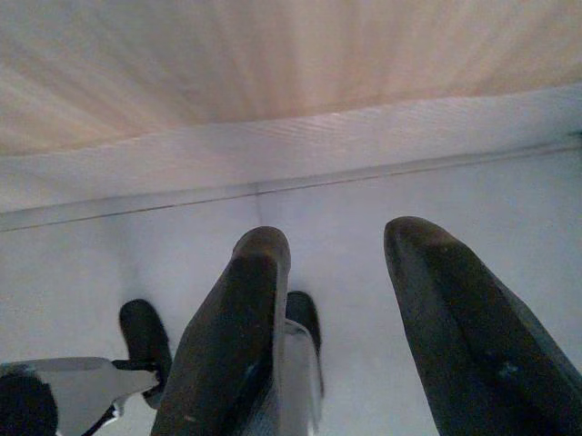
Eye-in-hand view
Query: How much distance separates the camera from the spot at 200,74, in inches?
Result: That's 11.6 in.
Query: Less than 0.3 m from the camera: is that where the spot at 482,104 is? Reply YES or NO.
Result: NO
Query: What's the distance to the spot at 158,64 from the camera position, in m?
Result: It's about 0.275 m away.
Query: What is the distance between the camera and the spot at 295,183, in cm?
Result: 65.8 cm from the camera.
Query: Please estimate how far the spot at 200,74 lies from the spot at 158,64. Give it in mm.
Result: roughly 34 mm
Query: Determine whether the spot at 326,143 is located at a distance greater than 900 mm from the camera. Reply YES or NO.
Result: NO
